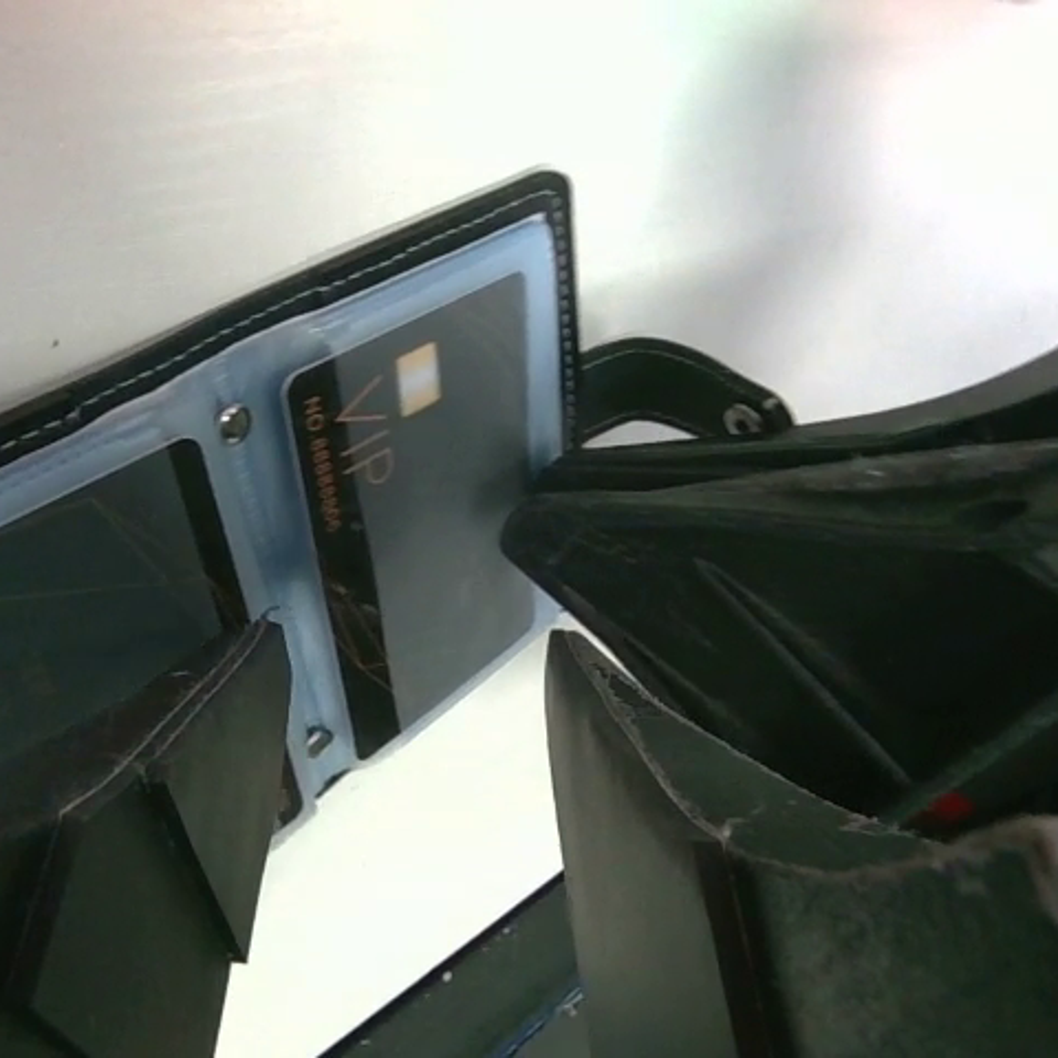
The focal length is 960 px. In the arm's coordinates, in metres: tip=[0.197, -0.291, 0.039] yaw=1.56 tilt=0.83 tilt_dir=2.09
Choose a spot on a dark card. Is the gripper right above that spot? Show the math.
Dark card: at (406, 413)
Where the gripper would land: (318, 585)
Gap right in the picture ≈ 0.019 m
Gap up in the picture ≈ 0.027 m
Picture right, in the arm's axes = (cos(yaw), sin(yaw)) = (cos(1.56), sin(1.56)) = (0.011, 1.000)
Picture up, in the arm's axes = (-sin(yaw), cos(yaw)) = (-1.000, 0.011)
Move = gap right × picture right + gap up × picture up = 0.019 × (0.011, 1.000) + 0.027 × (-1.000, 0.011) = (-0.027, 0.019) m
Goal = tip + move = (0.197, -0.291) + (-0.027, 0.019) = (0.170, -0.272) m
Distance to move = √((-0.027)² + 0.019²) = 0.033 m
Lined up (within 0.02 m)? 0.033 ≥ 0.02, so no
